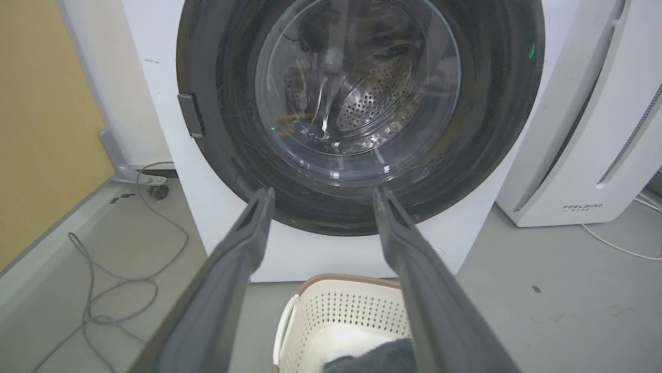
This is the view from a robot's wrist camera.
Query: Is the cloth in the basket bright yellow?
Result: No, it's dark grey.
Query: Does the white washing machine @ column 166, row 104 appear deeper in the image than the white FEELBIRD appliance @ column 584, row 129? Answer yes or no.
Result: No.
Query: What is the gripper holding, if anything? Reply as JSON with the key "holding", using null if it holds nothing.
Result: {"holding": null}
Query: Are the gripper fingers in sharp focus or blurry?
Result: Somewhat blurry
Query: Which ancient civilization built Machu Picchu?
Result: Machu Picchu was built by the Inca in the 15th century.
